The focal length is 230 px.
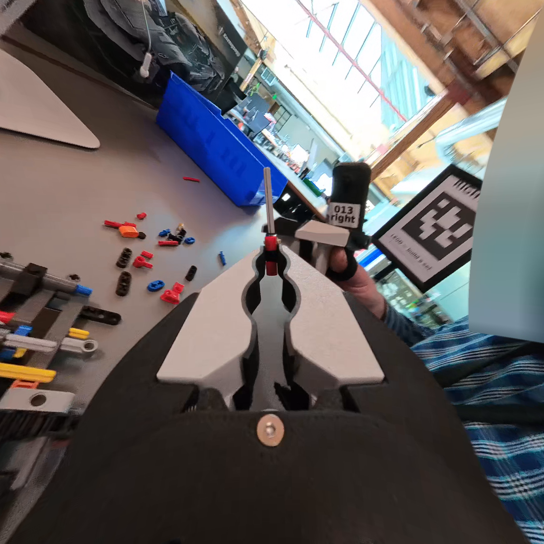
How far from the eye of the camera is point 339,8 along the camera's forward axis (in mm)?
4072

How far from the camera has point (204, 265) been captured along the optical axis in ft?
0.92

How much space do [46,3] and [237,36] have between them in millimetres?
378

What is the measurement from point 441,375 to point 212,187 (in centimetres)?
47.5

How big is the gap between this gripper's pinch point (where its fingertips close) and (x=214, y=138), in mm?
430

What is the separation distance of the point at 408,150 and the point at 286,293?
6.29 m

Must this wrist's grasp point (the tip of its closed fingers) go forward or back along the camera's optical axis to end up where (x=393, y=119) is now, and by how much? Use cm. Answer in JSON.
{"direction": "forward", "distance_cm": 445.5}

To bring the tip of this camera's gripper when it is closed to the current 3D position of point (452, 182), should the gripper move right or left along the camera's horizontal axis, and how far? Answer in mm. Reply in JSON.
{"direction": "right", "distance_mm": 524}

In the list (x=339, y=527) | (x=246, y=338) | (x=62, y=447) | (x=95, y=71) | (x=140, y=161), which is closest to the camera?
(x=339, y=527)

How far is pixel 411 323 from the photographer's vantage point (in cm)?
34.0

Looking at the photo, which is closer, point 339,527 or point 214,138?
point 339,527

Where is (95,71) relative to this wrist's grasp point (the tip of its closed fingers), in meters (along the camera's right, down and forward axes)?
(-0.357, -0.391, 0.311)

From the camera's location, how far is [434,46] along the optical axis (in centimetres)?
305.2

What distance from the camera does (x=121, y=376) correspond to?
64 millimetres

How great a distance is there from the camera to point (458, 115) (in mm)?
3416

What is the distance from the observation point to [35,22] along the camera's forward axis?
0.38 meters

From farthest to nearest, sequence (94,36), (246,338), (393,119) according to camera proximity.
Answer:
(393,119), (94,36), (246,338)

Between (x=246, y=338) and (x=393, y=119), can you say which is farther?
(x=393, y=119)

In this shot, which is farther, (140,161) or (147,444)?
(140,161)

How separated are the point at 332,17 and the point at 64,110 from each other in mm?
6223

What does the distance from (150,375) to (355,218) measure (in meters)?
0.28

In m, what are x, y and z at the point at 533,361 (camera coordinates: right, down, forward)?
(0.200, 0.069, 0.175)

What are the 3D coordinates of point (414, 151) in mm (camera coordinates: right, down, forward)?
(3090, -2605, 4944)

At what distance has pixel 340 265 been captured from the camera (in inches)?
9.46

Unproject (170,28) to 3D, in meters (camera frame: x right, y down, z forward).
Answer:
(-0.214, -0.514, 0.481)

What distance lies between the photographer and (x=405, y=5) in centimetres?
299.0

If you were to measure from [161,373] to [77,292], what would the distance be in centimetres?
11.6
